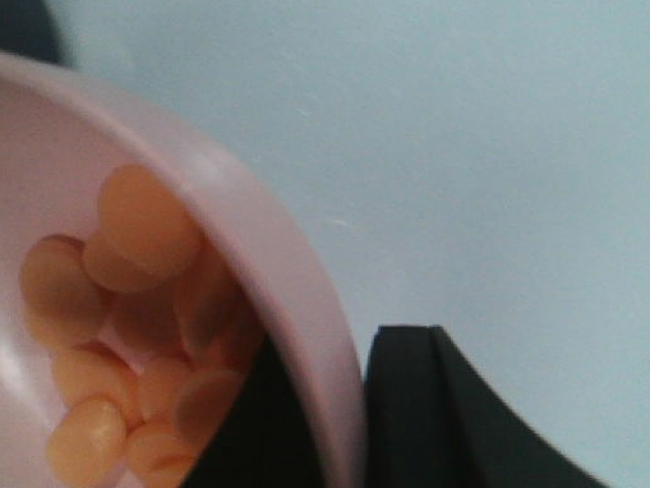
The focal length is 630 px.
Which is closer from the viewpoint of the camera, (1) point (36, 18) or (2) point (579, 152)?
(2) point (579, 152)

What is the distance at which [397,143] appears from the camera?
0.818 ft

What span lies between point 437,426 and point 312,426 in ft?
0.06

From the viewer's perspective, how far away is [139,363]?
0.517 ft

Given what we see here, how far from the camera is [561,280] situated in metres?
0.23

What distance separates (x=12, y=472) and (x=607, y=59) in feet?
0.78

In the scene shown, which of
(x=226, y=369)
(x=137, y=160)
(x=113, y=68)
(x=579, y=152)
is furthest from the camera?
(x=113, y=68)

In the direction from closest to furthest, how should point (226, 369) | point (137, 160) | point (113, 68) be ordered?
1. point (137, 160)
2. point (226, 369)
3. point (113, 68)

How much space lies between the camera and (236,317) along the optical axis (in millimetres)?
147

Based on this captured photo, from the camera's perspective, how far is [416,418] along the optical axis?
0.308 feet

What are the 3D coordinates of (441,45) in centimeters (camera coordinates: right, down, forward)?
(4.7, -8.0, 24.9)

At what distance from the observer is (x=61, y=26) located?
268mm

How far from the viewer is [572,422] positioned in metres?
0.23

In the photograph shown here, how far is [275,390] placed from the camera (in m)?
0.10

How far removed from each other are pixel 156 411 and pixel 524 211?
0.499ft

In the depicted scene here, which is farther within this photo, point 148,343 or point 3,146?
point 148,343

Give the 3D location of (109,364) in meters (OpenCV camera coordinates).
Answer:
(-0.052, 0.029, 0.156)

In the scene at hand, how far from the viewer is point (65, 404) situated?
0.16 m

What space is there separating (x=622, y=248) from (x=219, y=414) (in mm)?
164

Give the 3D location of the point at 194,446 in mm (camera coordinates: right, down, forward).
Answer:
(-29, 45, 145)

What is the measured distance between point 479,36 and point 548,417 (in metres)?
0.15
